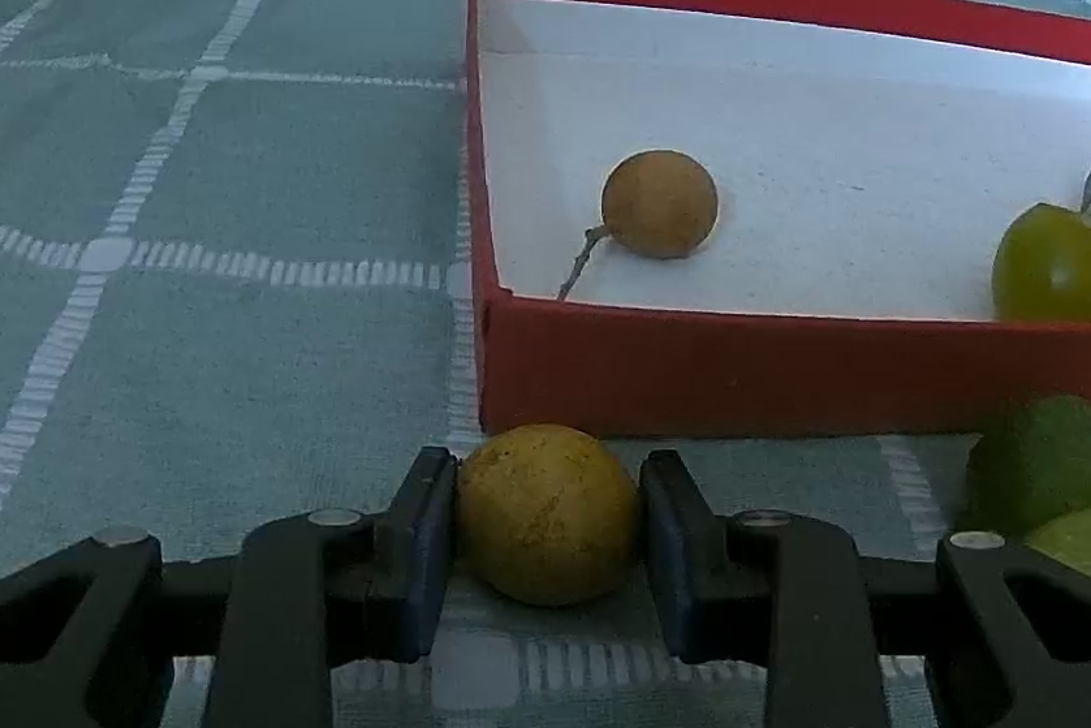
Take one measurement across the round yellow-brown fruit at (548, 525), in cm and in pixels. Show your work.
Actual span ≈ 2.7 cm
Opposite edges: (548, 425), (548, 606)
Span in pixels = 606 − 425 = 181 px
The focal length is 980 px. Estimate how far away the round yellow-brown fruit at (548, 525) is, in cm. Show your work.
Distance from the camera = focal length × actual span ÷ span in pixels = 980 × 2.7 ÷ 181 = 14.6 cm
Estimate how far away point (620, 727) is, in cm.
13.4
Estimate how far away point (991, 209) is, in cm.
27.7
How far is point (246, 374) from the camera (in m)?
0.192
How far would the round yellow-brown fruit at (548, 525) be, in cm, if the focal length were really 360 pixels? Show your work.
Distance from the camera = focal length × actual span ÷ span in pixels = 360 × 2.7 ÷ 181 = 5.4 cm
